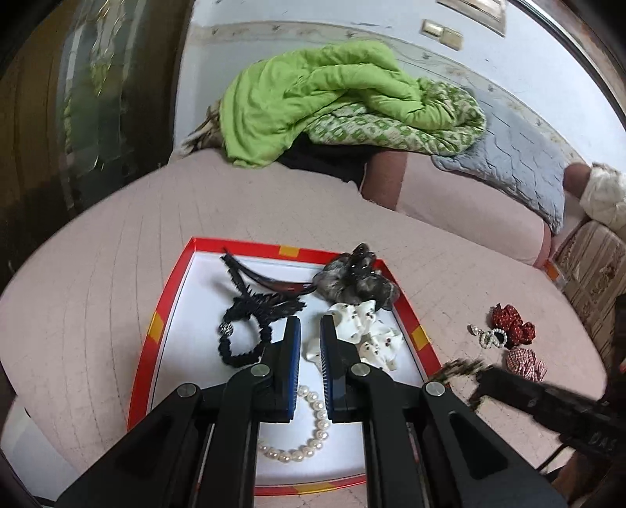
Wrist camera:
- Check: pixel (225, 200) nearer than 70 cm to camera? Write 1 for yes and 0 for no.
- 1
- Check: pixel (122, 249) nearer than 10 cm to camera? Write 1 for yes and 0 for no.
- 0
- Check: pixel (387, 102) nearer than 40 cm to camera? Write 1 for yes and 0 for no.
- 0
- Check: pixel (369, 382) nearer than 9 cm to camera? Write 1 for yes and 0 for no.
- 1
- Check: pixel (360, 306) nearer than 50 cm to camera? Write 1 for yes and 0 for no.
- 1
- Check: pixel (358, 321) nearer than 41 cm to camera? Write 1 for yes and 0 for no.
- 1
